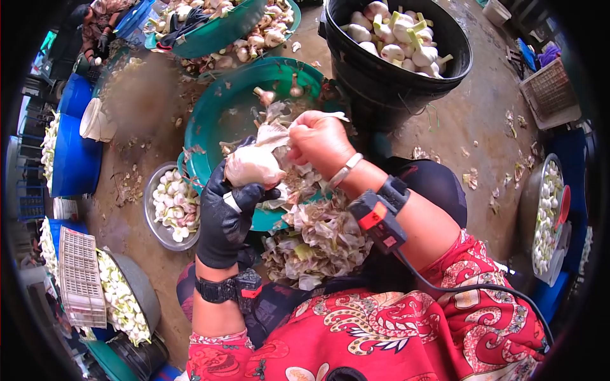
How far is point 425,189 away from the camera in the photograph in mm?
238

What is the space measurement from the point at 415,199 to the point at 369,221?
79 millimetres

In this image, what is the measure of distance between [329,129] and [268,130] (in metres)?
0.087

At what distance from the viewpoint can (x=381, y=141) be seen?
0.609 m

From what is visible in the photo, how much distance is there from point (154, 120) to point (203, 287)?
996 millimetres

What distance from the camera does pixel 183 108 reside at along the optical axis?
763mm

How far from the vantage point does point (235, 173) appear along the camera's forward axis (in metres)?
0.210

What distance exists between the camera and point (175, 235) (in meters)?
0.667

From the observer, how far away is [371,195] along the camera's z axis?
0.607 ft

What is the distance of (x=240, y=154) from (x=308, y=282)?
1.846 ft

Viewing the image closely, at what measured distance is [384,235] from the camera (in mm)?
181

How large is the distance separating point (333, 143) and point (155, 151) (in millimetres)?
981

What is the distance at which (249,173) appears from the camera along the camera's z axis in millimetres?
209

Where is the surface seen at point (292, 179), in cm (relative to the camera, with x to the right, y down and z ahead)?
(-3.6, -1.2, 60.2)

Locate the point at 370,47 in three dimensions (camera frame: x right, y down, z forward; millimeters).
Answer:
(158, -322, 360)

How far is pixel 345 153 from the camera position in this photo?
22.6 centimetres

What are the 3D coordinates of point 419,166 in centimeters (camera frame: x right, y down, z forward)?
(19.3, -2.8, 28.4)
